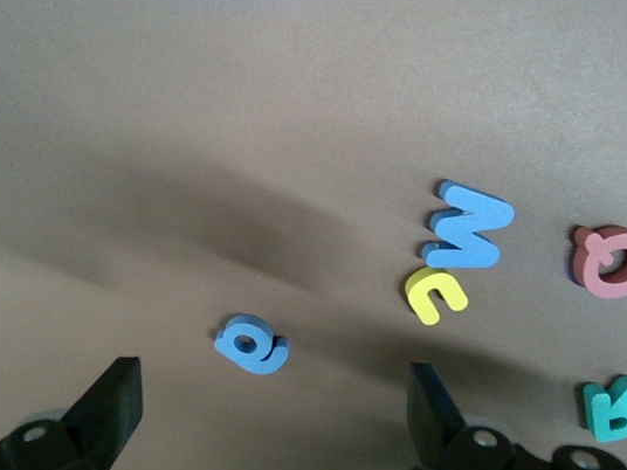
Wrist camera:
From the viewpoint of this photo, the small blue letter at pixel (252, 343) is 222 mm away.
To reach the small blue letter at pixel (252, 343), the hand has to go left.
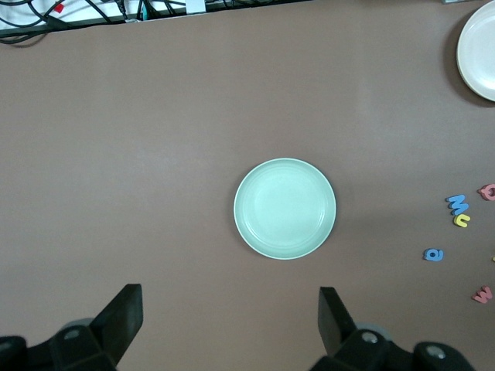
From the viewpoint of this photo, the mint plate at pixel (285, 209) is 603 mm away.
To reach the mint plate at pixel (285, 209), the hand has to go right.
